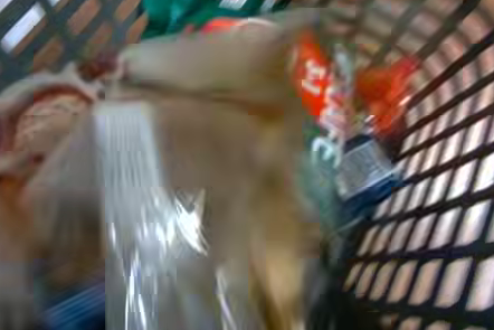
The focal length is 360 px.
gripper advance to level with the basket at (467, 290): 5 centimeters
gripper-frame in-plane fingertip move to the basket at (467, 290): right: 10 centimeters, down: 5 centimeters
